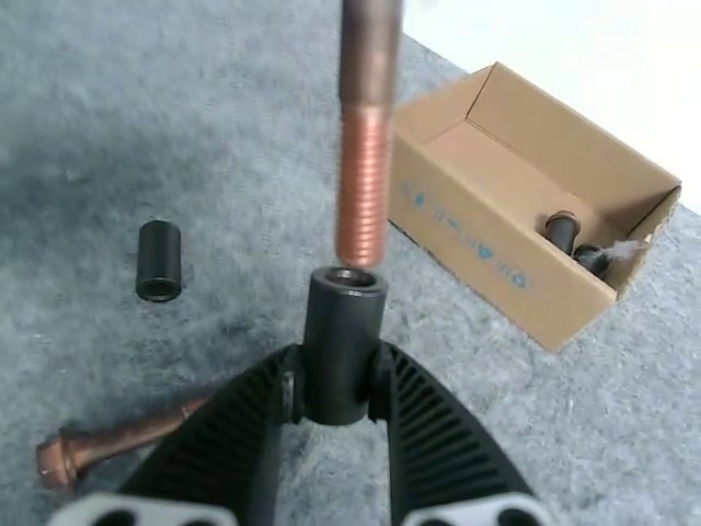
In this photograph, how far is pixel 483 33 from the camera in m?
0.434

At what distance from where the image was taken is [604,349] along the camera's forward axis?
0.272 m

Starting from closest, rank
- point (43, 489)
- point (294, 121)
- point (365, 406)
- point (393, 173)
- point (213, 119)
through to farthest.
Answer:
point (365, 406), point (43, 489), point (393, 173), point (213, 119), point (294, 121)

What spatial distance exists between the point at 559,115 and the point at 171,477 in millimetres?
340

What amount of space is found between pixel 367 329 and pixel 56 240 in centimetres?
17.0

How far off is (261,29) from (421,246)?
240 millimetres

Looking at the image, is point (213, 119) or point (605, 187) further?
point (605, 187)

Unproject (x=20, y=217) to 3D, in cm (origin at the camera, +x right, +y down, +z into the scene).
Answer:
(-15.3, -2.1, 22.1)

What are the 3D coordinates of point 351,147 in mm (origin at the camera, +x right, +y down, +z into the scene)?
(-2, -19, 81)

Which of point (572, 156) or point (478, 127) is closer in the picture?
point (572, 156)

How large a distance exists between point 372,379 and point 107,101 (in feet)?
0.842

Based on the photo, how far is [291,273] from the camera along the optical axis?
0.244 metres

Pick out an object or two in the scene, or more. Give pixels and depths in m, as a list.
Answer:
- spare sleeve (159, 262): 0.211 m
- black sleeve (342, 330): 0.118 m
- spare bolt (122, 444): 0.167 m

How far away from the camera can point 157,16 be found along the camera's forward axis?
1.193 ft

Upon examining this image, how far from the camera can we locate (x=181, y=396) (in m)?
0.190

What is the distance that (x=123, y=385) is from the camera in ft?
0.614

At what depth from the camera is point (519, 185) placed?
352 mm

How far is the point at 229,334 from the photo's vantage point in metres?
0.213
